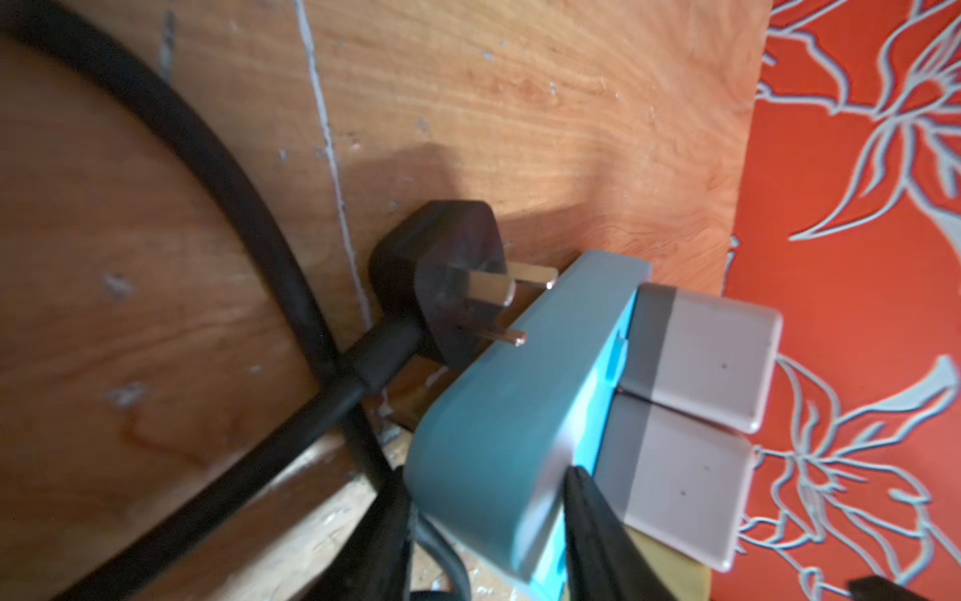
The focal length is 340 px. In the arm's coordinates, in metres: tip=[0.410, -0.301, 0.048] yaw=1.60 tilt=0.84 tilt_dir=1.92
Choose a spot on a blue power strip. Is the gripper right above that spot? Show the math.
Blue power strip: pixel (520, 405)
Going straight down, the gripper lands at: (485, 482)
Offset right in the picture ≈ 0.001 m
Offset up in the picture ≈ 0.027 m
Picture right, in the arm's axes = (cos(yaw), sin(yaw)) = (cos(1.60), sin(1.60)) = (-0.029, 1.000)
Picture up, in the arm's axes = (-sin(yaw), cos(yaw)) = (-1.000, -0.029)
Move = offset right × picture right + offset up × picture up = 0.001 × (-0.029, 1.000) + 0.027 × (-1.000, -0.029) = (-0.027, 0.000) m
Target = tip + move = (0.410, -0.301) + (-0.027, 0.000) = (0.383, -0.301) m
Distance to move = √((-0.027)² + 0.000²) = 0.027 m
Lined up (within 0.02 m)? 0.027 ≥ 0.02, so no
